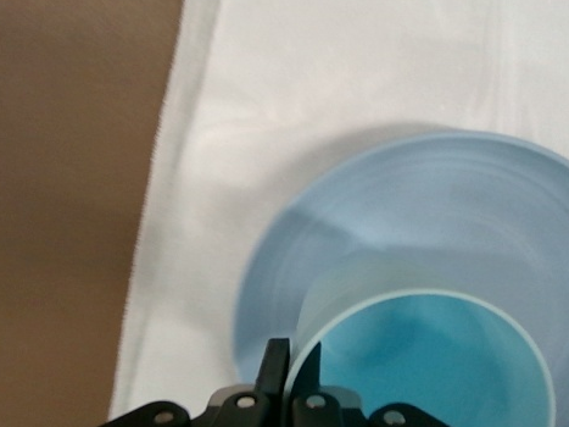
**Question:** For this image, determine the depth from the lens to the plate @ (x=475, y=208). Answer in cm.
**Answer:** 21.4

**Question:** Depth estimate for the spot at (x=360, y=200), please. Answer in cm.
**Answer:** 21.5

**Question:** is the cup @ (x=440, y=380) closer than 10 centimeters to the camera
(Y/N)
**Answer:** N.

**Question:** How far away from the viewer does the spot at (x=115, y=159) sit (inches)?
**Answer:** 8.9

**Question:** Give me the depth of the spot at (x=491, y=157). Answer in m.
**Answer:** 0.207

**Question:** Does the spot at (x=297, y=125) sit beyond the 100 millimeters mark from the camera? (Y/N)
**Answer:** Y.

